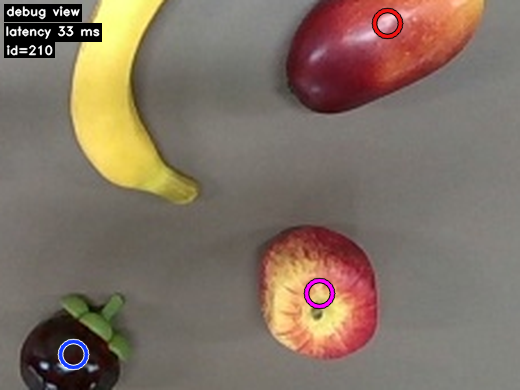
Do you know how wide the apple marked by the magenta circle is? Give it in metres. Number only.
0.066

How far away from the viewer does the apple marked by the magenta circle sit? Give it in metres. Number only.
0.494

